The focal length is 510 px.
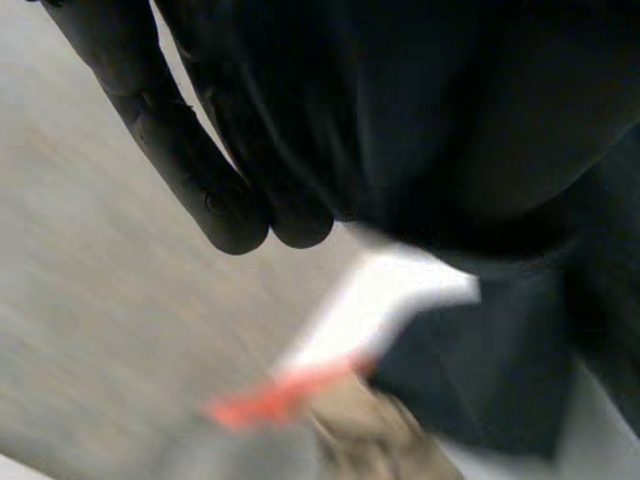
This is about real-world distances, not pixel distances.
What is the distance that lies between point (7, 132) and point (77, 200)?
99mm

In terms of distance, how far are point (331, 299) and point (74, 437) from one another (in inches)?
14.53

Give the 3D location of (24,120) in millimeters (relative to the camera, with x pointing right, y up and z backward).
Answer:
(-327, 133, -591)

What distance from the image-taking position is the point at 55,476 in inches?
25.77

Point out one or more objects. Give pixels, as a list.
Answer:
- orange cloth [283,395]

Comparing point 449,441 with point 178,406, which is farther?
point 178,406

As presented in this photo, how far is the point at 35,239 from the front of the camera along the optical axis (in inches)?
24.01

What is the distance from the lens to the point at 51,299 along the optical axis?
2.044ft

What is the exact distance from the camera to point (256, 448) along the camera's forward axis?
1.146 ft

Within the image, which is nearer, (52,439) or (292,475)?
(292,475)

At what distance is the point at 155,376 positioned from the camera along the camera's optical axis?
0.665 metres

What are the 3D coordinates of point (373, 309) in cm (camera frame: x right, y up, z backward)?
(6.6, -8.5, -62.2)

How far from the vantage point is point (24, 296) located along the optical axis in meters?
0.615

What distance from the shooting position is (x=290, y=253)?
68.8 cm

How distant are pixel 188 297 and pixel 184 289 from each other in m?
0.011

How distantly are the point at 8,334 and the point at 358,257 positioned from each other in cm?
43.8

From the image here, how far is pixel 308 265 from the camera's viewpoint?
69.8cm

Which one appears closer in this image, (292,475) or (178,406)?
(292,475)
